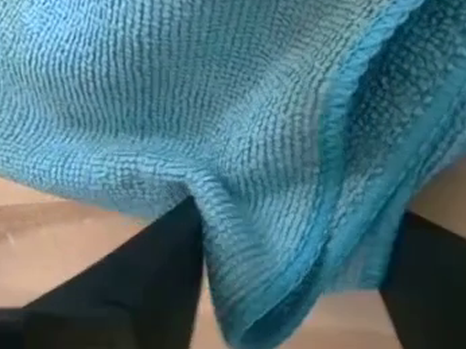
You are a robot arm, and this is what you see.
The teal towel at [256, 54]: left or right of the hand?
Easy: left.
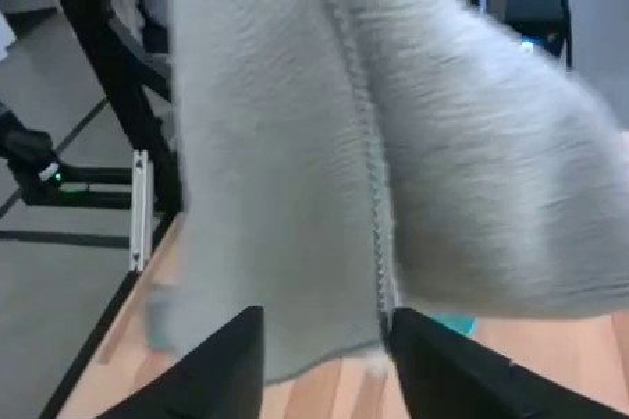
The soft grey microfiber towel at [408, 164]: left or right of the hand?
Easy: right.
